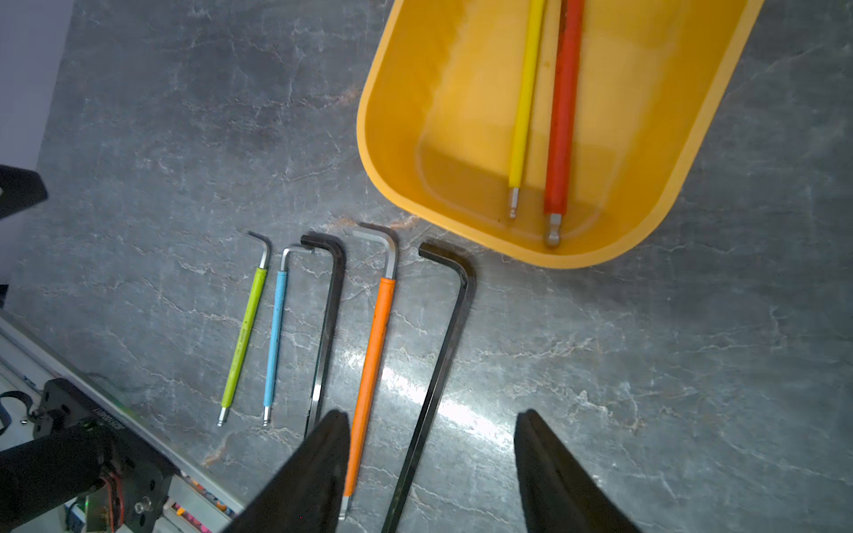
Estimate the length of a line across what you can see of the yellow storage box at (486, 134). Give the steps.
Real size ≈ 16.7 cm
Endpoints: (356, 134), (705, 134)
Size in the image = 705 - 356 = 349 px
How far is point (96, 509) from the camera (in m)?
0.30
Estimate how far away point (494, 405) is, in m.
0.21
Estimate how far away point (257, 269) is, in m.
0.26
